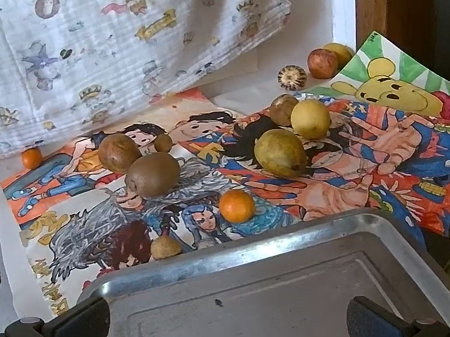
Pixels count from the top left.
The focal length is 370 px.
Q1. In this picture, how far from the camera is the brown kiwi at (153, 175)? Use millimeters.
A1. 404

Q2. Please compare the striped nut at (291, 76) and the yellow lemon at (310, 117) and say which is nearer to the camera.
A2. yellow lemon

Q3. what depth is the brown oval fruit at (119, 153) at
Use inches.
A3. 17.6

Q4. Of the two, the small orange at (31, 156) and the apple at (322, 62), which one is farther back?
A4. apple

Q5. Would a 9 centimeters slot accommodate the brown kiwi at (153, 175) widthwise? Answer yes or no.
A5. yes

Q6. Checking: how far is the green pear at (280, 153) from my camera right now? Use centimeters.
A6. 39.8

